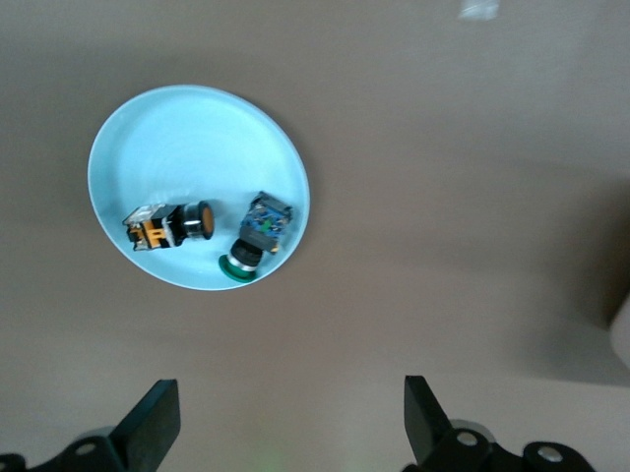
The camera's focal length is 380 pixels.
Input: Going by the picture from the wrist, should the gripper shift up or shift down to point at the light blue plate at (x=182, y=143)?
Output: up
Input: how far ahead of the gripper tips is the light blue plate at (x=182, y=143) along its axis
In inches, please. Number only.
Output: 6.8
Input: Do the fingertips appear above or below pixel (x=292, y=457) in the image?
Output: above
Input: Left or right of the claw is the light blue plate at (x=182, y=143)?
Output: left
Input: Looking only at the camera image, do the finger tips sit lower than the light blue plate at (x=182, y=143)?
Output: yes
